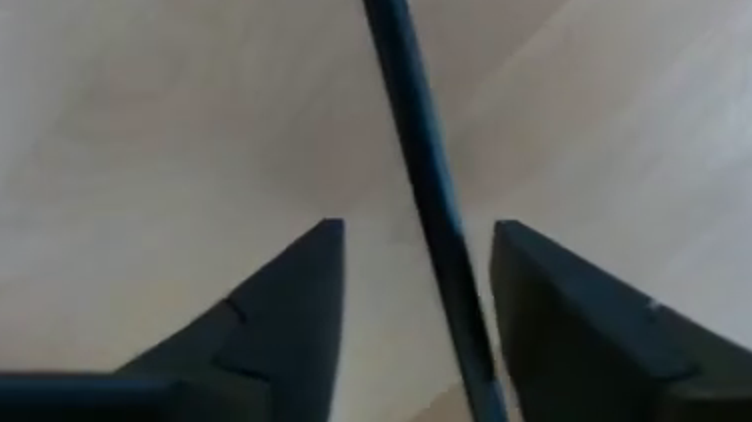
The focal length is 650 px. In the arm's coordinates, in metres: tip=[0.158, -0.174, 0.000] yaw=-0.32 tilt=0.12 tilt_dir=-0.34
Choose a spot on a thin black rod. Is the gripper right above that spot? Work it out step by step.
Thin black rod: at (391, 69)
Going straight down, the gripper lands at: (405, 222)
Offset right in the picture ≈ -0.003 m
Offset up in the picture ≈ 0.029 m
Picture right, in the arm's axes = (cos(yaw), sin(yaw)) = (cos(-0.32), sin(-0.32)) = (0.949, -0.315)
Picture up, in the arm's axes = (-sin(yaw), cos(yaw)) = (0.315, 0.949)
Move = offset right * picture right + offset up * picture up = -0.003 * (0.949, -0.315) + 0.029 * (0.315, 0.949) = (0.006, 0.028) m
Goal = tip + move = (0.158, -0.174) + (0.006, 0.028) = (0.164, -0.146) m
Length of the move = sqrt(0.006^2 + 0.028^2) = 0.029 m
Lined up (within 0.02 m)? 0.029 >= 0.02, so no
